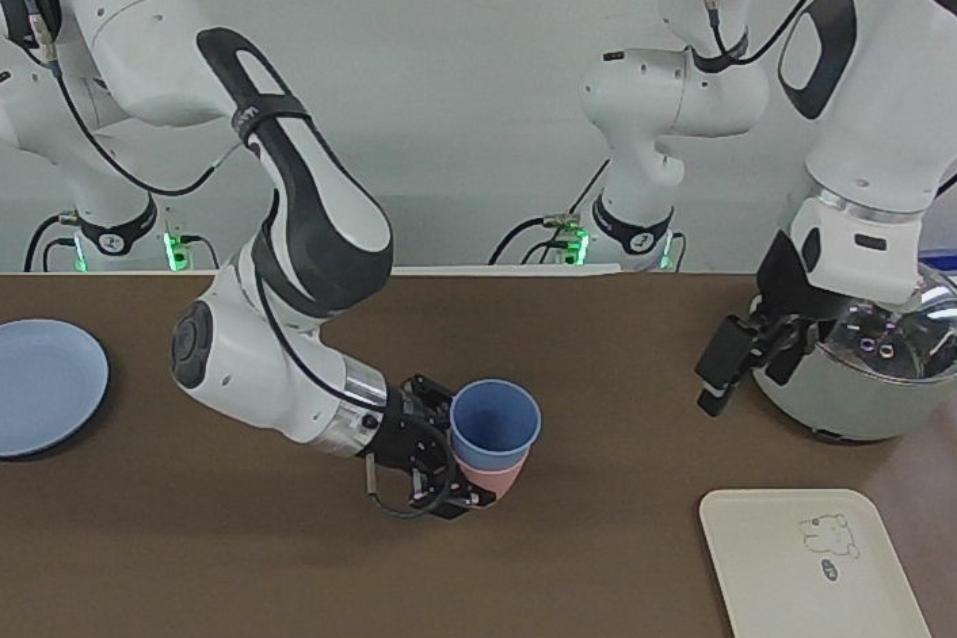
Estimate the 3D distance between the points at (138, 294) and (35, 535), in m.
0.40
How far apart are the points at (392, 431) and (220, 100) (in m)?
0.31
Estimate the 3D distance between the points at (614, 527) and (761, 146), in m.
1.26
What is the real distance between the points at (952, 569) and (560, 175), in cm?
119.1
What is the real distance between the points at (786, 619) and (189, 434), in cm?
74.4
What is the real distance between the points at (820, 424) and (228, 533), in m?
0.76
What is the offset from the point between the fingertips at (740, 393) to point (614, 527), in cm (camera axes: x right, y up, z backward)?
-3.9, -14.8, -26.0
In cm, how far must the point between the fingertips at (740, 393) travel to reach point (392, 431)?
31.2
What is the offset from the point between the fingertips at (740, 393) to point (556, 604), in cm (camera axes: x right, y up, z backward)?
-12.1, -23.0, -20.4
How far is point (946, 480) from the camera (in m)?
1.05
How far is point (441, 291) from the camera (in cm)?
122.8
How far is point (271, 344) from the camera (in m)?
0.66
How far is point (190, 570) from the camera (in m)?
0.96
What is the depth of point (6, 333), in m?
1.14
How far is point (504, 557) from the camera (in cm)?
97.6
